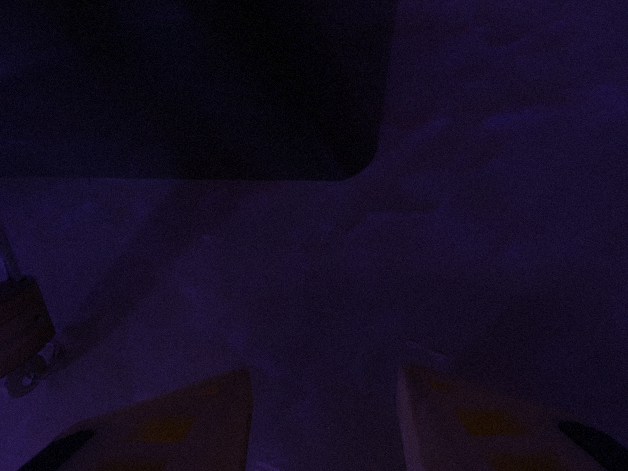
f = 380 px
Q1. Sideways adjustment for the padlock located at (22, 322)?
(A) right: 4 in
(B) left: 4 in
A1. B

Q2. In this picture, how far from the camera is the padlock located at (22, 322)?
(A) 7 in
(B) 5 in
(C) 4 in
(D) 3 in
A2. B

